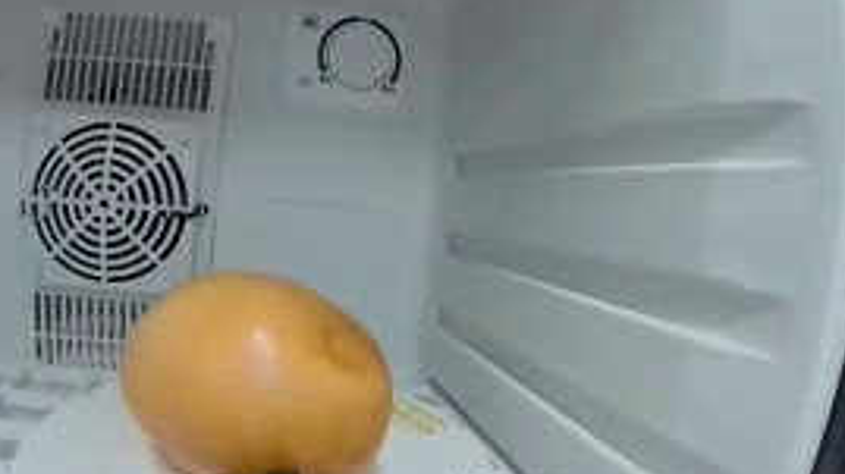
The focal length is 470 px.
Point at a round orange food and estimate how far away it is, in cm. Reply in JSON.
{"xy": [246, 371], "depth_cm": 11.2}
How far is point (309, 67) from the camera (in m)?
0.246
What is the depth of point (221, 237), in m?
0.245
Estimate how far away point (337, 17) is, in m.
0.244
